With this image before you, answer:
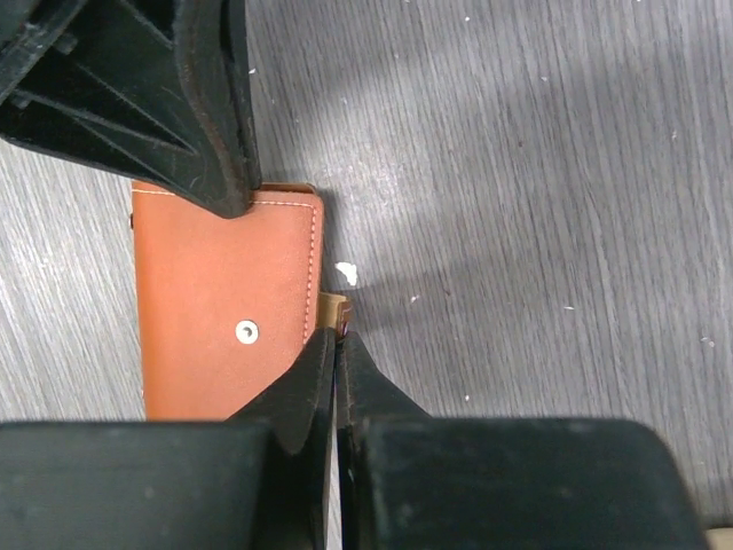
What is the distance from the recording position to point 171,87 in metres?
0.116

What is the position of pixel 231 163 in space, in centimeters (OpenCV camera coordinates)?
(-4.0, -3.3, 14.5)

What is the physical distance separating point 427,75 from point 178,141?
8.9 cm

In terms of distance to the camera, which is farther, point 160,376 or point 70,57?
point 160,376

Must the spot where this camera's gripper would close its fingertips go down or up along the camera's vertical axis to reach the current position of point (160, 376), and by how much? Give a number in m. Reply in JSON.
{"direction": "down", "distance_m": 0.020}

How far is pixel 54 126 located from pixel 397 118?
0.108 metres

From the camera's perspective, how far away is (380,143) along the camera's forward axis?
18.0 cm

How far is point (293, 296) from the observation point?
0.174 metres

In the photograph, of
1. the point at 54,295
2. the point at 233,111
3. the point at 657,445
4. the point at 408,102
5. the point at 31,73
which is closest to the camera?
the point at 657,445

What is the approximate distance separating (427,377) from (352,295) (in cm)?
4.4

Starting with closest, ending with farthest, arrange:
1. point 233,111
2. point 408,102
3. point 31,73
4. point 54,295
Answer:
1. point 31,73
2. point 233,111
3. point 408,102
4. point 54,295

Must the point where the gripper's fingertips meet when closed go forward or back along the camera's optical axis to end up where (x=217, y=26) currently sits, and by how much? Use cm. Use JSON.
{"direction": "back", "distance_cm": 4.0}

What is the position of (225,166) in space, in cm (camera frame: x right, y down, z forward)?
(-4.2, -3.2, 14.5)

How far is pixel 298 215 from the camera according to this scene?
17.0 cm

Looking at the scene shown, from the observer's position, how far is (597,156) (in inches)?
6.71

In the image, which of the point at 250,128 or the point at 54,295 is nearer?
the point at 250,128

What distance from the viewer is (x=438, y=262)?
18.6 cm

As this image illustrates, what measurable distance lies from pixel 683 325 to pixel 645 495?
0.173m

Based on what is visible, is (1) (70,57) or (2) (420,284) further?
(2) (420,284)

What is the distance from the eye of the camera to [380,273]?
19.0 centimetres

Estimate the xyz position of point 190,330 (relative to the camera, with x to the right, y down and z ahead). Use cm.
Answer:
(-6.7, 2.1, 18.5)

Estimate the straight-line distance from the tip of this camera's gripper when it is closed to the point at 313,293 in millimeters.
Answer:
29

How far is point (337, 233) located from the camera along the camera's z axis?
18.9 centimetres

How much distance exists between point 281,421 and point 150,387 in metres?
0.138

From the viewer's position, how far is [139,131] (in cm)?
12.8

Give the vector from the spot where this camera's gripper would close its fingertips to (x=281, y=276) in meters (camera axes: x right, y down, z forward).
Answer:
(-0.020, -0.019, 0.026)

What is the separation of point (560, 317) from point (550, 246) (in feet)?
0.087
